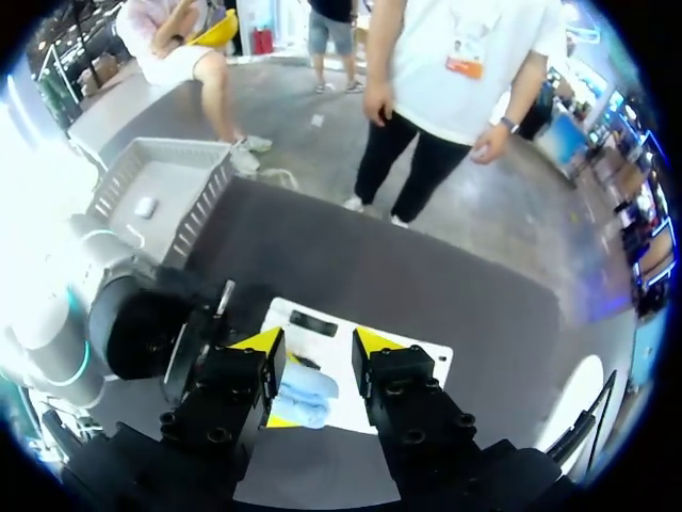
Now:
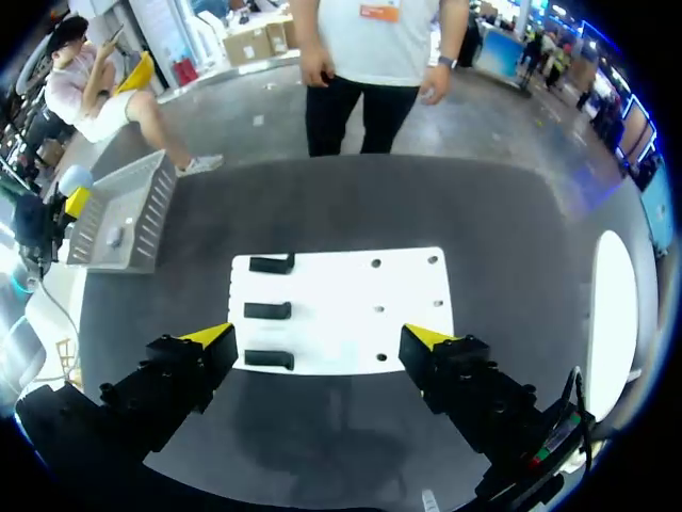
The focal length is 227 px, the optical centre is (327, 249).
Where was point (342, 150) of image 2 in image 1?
[386, 184]
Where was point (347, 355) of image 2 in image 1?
[347, 412]
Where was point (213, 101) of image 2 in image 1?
[279, 82]
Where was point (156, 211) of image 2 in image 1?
[202, 210]
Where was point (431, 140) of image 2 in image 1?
[469, 202]
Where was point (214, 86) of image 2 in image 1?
[285, 68]
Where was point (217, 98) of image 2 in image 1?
[284, 81]
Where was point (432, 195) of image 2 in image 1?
[463, 297]
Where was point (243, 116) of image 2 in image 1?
[304, 110]
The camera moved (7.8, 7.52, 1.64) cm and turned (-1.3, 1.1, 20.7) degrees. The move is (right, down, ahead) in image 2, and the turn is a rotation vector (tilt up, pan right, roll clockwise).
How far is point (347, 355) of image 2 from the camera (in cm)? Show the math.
Same point in image 1: (347, 412)
Lens distortion: too large to triangulate
Estimated depth ~ 25.0 cm
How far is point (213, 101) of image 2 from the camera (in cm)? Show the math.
Same point in image 1: (279, 82)
Lens distortion: too large to triangulate
Estimated depth ~ 177.8 cm
